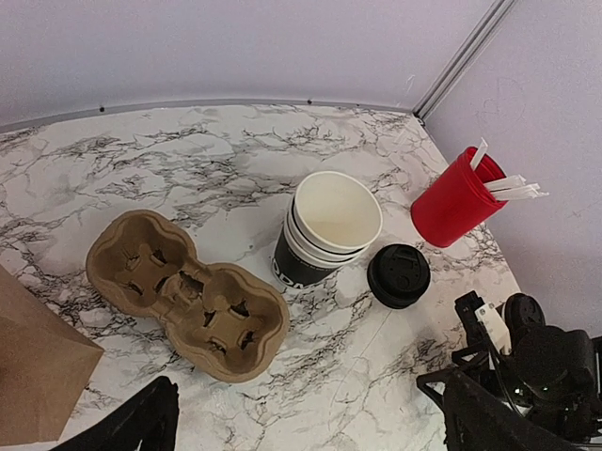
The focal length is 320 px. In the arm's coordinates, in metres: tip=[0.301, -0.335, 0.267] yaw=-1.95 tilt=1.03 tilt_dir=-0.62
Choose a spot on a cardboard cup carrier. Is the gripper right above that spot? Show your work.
Cardboard cup carrier: pixel (188, 296)
Where the gripper would land: (222, 402)
Error right in the picture: about -0.047 m
Error up in the picture: about 0.099 m
Picture right, in the arm's axes = (cos(yaw), sin(yaw)) = (cos(-1.95), sin(-1.95)) = (-0.370, -0.929)
Picture up, in the arm's axes = (-sin(yaw), cos(yaw)) = (0.929, -0.370)
Move = error right * picture right + error up * picture up = -0.047 * (-0.370, -0.929) + 0.099 * (0.929, -0.370) = (0.109, 0.007) m
Target = tip + move = (0.301, -0.335) + (0.109, 0.007) = (0.410, -0.328) m
Length of the move = sqrt(0.109^2 + 0.007^2) = 0.109 m
Lined up (within 0.02 m)? 0.109 >= 0.02, so no
